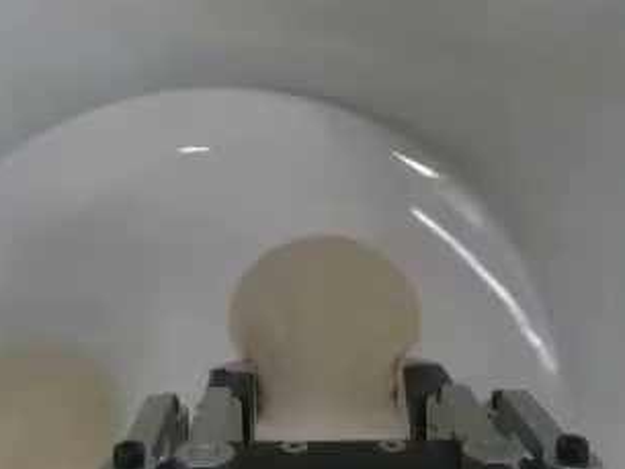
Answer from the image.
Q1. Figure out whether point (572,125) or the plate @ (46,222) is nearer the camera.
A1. plate @ (46,222)

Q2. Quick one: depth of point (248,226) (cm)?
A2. 31.5

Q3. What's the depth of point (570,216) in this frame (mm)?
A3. 346

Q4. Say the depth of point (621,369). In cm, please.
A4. 35.0

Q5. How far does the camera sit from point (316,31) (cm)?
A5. 32.5

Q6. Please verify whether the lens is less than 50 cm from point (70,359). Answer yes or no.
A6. yes

